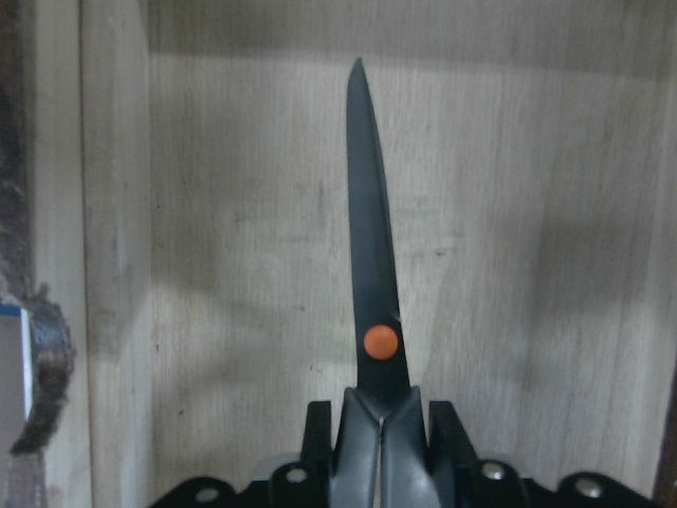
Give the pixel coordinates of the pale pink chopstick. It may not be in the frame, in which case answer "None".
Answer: None
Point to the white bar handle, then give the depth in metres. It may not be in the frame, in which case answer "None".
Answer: None
